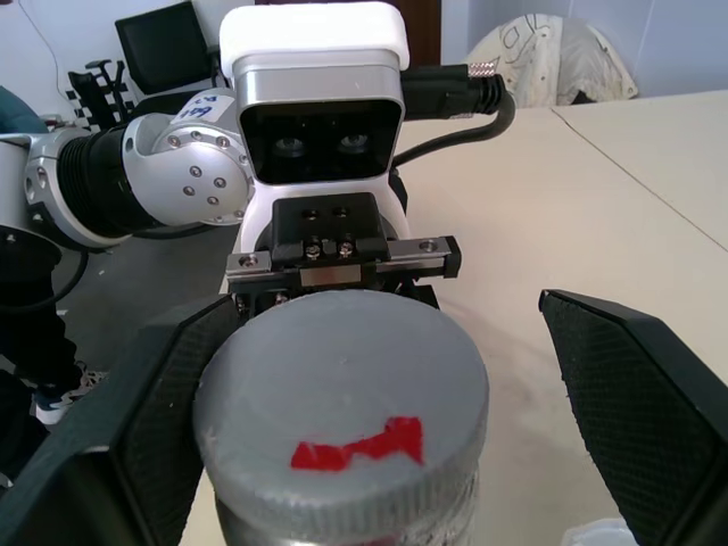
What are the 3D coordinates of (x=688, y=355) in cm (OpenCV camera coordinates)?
(5.0, 1.3, 6.6)

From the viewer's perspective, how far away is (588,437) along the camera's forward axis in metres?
0.083

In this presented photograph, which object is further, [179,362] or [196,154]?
[196,154]

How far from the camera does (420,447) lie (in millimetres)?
59

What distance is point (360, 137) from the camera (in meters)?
0.118

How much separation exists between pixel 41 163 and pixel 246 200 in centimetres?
10.5

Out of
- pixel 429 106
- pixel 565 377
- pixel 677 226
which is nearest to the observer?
pixel 565 377

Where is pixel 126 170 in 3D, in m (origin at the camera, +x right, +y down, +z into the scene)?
(-0.110, -0.047, 0.211)

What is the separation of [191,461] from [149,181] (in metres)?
0.174

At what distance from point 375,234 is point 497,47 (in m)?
1.399

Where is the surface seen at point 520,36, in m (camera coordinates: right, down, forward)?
(0.452, -0.646, 1.236)

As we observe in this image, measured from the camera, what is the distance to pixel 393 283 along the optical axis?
0.460 ft

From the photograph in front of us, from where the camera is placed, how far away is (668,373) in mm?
63

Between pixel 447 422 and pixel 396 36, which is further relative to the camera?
pixel 396 36

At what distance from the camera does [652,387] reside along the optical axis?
0.213ft

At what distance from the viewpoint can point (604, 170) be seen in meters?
0.462

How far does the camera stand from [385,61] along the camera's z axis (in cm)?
10.5

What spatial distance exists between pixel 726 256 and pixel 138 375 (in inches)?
16.19

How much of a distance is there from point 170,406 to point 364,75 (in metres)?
0.081

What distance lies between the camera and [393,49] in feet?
0.347

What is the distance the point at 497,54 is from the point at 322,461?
4.840 ft

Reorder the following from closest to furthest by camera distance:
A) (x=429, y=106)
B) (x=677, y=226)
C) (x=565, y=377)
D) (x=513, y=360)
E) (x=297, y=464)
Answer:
(x=297, y=464) < (x=565, y=377) < (x=429, y=106) < (x=513, y=360) < (x=677, y=226)

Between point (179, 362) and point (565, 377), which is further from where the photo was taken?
point (565, 377)
